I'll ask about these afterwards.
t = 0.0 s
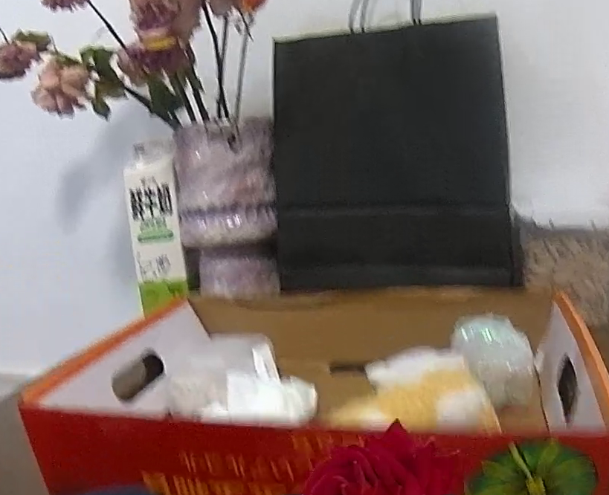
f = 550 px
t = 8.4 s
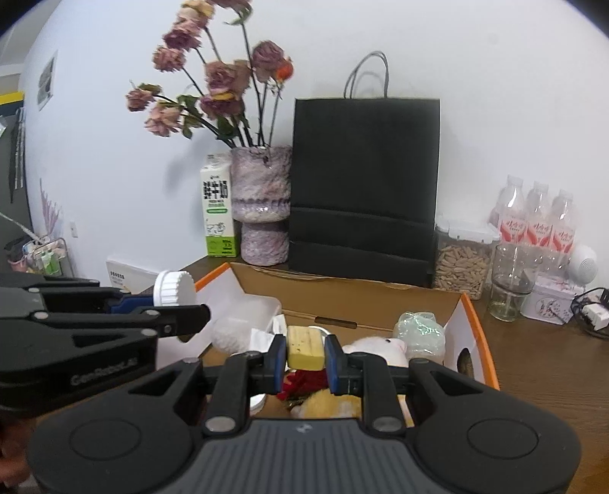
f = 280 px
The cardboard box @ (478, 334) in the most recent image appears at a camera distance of 232 mm.
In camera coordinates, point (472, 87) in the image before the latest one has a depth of 518 mm.
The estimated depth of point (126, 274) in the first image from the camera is 880 mm.
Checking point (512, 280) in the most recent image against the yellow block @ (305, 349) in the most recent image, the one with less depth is the yellow block @ (305, 349) in the most recent image.
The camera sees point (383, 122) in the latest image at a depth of 411 mm.
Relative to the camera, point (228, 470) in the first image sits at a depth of 253 mm.
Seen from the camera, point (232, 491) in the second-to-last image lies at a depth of 255 mm.
